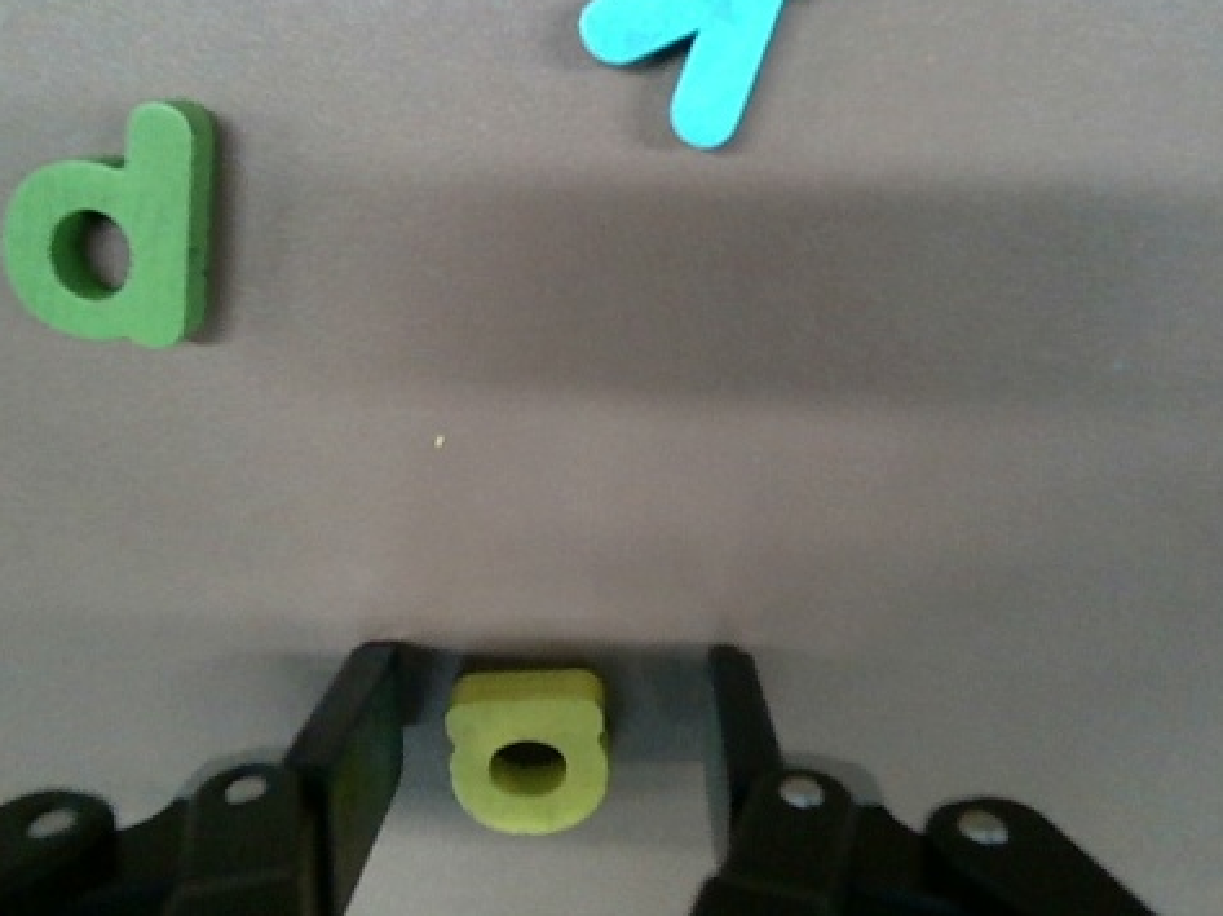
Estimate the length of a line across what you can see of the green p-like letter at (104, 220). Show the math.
Actual span ≈ 2.6 cm
Edges: (7, 214), (213, 227)
Span in pixels = √((213 − 7)² + (227 − 214)²) = 206 px
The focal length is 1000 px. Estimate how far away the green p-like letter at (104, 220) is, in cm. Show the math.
Distance = focal length × actual span / span in pixels = 1000 × 2.6 / 206 = 12.6 cm
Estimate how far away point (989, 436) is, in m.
0.14
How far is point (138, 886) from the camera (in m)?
0.11
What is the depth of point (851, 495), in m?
0.15
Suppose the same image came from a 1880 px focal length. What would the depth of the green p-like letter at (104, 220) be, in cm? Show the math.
Distance = focal length × actual span / span in pixels = 1880 × 2.6 / 206 = 23.7 cm
